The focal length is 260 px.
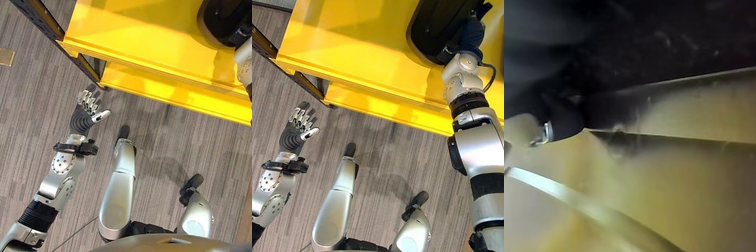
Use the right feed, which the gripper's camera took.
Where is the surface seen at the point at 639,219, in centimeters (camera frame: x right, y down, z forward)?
(0.3, 3.1, 8.5)

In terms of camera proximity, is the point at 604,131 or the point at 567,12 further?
the point at 604,131

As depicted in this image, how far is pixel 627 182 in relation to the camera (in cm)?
9.2

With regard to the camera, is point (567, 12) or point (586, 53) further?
point (586, 53)

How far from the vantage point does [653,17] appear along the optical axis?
0.077 metres

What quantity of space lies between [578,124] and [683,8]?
65 mm

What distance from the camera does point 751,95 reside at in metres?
0.066

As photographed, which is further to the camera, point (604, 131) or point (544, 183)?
point (544, 183)

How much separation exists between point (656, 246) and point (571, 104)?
0.228 feet

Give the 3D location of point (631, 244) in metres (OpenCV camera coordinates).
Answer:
(0.001, 0.039, 0.084)

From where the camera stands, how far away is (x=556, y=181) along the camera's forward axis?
127 mm

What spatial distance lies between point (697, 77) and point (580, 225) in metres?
0.074

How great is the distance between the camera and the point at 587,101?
0.118 metres

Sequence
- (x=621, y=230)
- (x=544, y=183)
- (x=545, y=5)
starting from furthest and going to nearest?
(x=544, y=183)
(x=621, y=230)
(x=545, y=5)

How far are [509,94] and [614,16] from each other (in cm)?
4.0

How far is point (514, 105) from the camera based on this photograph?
0.091m

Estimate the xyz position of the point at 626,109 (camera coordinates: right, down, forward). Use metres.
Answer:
(-0.001, -0.006, 0.100)

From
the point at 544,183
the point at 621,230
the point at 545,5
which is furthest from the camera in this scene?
the point at 544,183

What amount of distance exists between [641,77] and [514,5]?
1.75 inches

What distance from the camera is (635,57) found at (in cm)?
8.9

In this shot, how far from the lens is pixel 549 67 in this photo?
7.8 cm

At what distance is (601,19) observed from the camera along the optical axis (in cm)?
8.5
